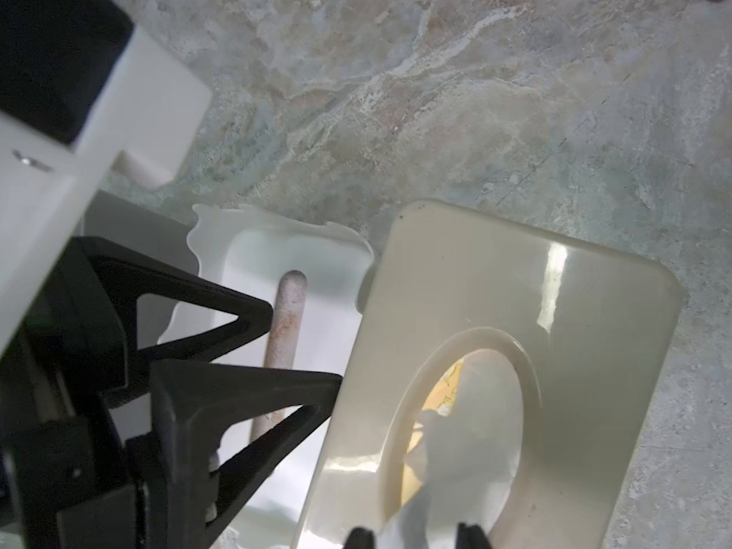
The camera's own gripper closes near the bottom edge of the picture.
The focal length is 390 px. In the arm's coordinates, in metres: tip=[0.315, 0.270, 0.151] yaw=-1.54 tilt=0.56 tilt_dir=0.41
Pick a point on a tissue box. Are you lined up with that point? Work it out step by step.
Tissue box: at (593, 356)
Going straight down, the gripper lands at: (464, 428)
Gap right in the image ≈ 0.054 m
Gap up in the image ≈ 0.042 m
Image right, in the arm's axes = (cos(yaw), sin(yaw)) = (cos(-1.54), sin(-1.54)) = (0.031, -1.000)
Image up, in the arm's axes = (-sin(yaw), cos(yaw)) = (1.000, 0.031)
Move = gap right × image right + gap up × image up = 0.054 × (0.031, -1.000) + 0.042 × (1.000, 0.031) = (0.044, -0.053) m
Goal = tip + move = (0.315, 0.270) + (0.044, -0.053) = (0.359, 0.217) m
Length of the move = √(0.044² + (-0.053)²) = 0.069 m
Lined up (within 0.02 m)? 0.069 ≥ 0.02, so no
